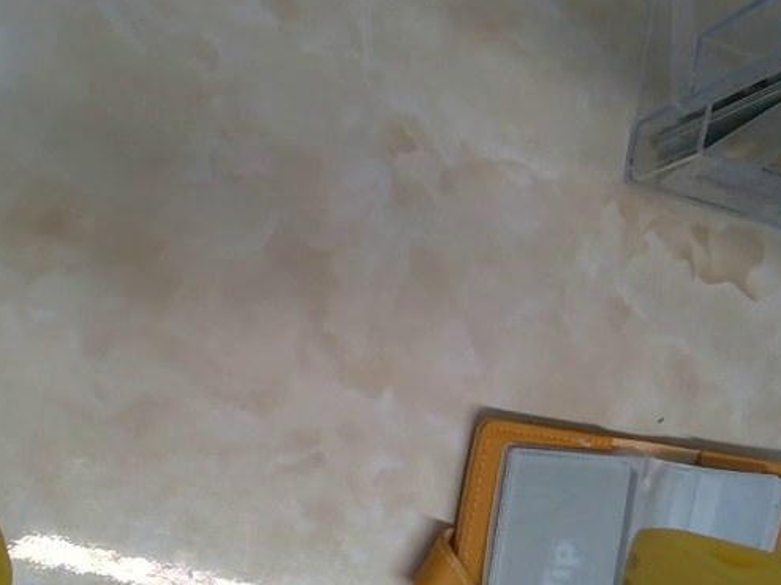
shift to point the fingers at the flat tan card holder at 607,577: Right by 10.9 centimetres, then down by 11.3 centimetres
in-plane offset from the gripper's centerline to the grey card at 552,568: Right by 8.5 centimetres, then down by 10.4 centimetres
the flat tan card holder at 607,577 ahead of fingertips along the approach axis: 9.7 centimetres
